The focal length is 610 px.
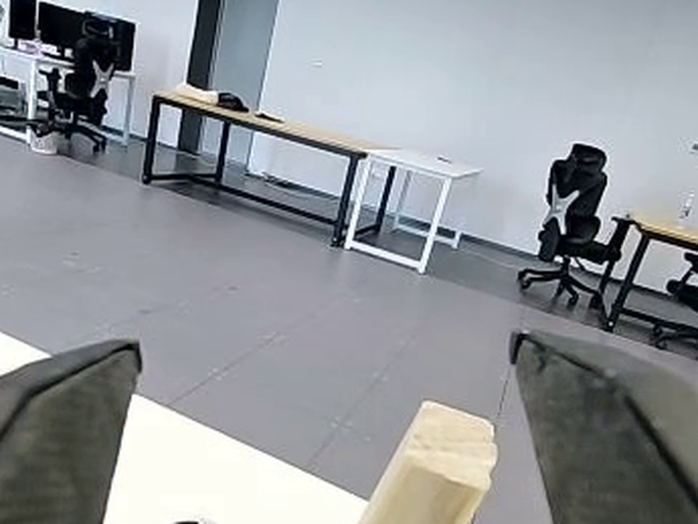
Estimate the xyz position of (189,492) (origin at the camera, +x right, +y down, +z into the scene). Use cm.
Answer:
(-10.8, 15.7, 40.9)

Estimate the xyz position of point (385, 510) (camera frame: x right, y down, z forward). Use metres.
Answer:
(0.009, 0.060, 0.144)

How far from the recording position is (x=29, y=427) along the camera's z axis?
0.068 metres

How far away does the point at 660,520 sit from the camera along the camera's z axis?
0.063 metres

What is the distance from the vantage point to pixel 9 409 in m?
0.069

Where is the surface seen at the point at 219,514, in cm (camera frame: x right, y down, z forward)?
(-8.5, 16.7, 39.6)

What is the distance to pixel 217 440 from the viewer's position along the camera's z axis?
468 millimetres

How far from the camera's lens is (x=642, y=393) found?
0.231 ft

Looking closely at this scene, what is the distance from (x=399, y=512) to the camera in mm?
142

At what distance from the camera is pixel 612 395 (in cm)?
7.3

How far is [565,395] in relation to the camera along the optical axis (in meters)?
0.083

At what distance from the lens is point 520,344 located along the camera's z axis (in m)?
0.099
